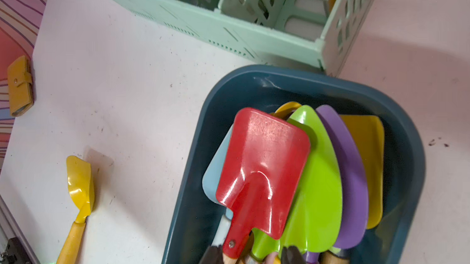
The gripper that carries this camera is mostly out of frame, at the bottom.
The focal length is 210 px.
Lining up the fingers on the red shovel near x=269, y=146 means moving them 1 cm to the right and 1 cm up.
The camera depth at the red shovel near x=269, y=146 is 16 cm.
